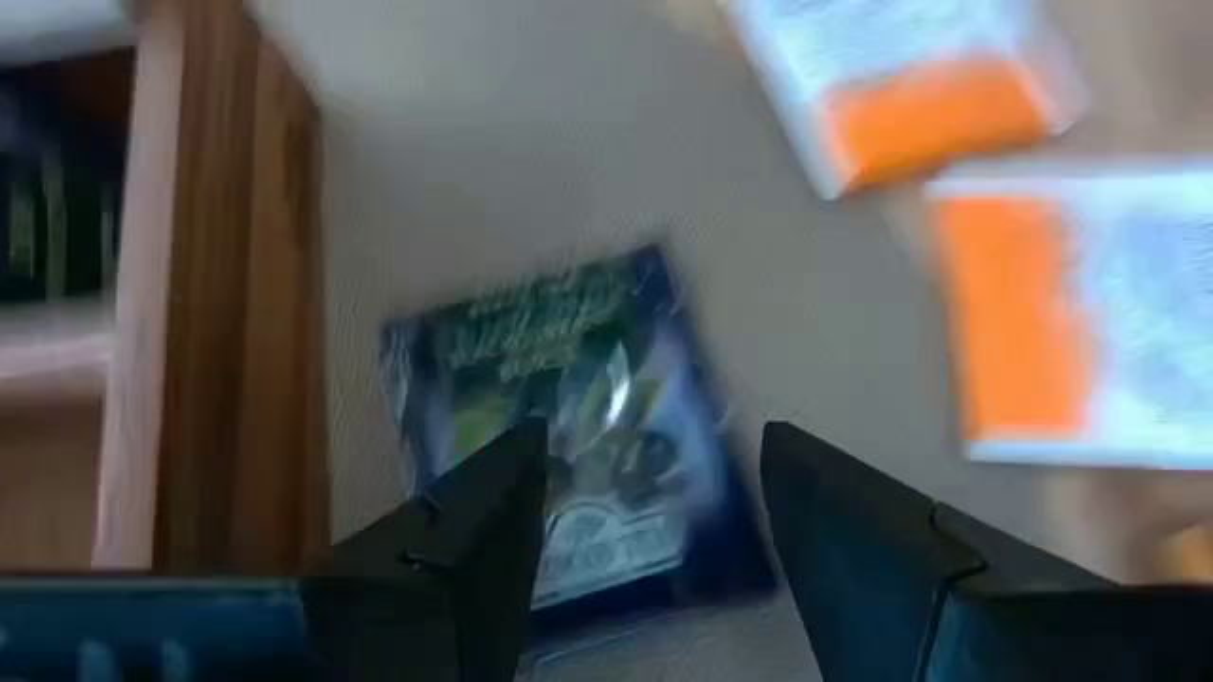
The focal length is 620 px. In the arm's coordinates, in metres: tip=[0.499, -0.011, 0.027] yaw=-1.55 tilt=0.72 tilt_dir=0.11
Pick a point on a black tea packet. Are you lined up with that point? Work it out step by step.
Black tea packet: at (567, 427)
Spot straight below the gripper: (667, 469)
Gap right in the image ~ -0.021 m
Gap up in the image ~ 0.009 m
Image right, in the arm's axes = (cos(yaw), sin(yaw)) = (cos(-1.55), sin(-1.55)) = (0.021, -1.000)
Image up, in the arm's axes = (-sin(yaw), cos(yaw)) = (1.000, 0.021)
Move = gap right * image right + gap up * image up = -0.021 * (0.021, -1.000) + 0.009 * (1.000, 0.021) = (0.009, 0.021) m
Target = tip + move = (0.499, -0.011) + (0.009, 0.021) = (0.508, 0.010) m
Length of the move = sqrt(0.009**2 + 0.021**2) = 0.023 m
Lined up (within 0.02 m)? 0.023 >= 0.02, so no
